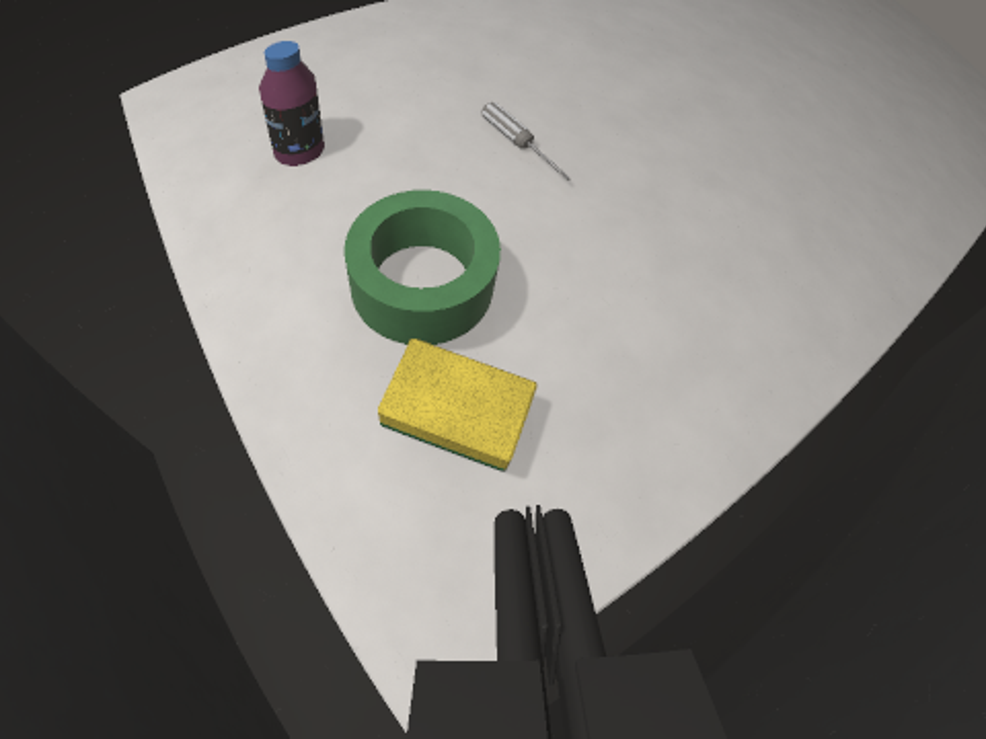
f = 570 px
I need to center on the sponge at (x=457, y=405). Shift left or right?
My answer: left.
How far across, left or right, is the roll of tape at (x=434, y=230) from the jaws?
I'd say 4.8 centimeters to the left.
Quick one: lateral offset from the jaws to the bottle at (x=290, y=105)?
Estimate: 17.4 centimeters to the left.
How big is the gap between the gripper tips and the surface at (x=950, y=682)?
Around 43.6 centimeters, I'd say.
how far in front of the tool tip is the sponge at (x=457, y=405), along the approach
Close to 25.2 centimeters.
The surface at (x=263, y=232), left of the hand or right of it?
It's left for the surface at (x=263, y=232).
